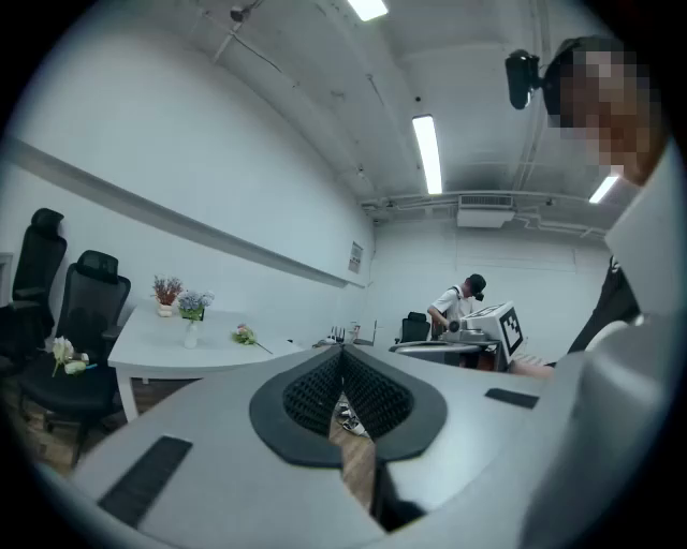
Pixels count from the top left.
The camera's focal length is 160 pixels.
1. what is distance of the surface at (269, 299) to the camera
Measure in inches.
70.7 inches
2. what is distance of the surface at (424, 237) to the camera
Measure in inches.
122.7 inches
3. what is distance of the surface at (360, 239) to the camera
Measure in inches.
124.1 inches
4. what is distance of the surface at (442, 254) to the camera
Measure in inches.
111.9 inches
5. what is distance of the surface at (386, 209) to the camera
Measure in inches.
121.7 inches
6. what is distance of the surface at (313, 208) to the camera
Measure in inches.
82.2 inches
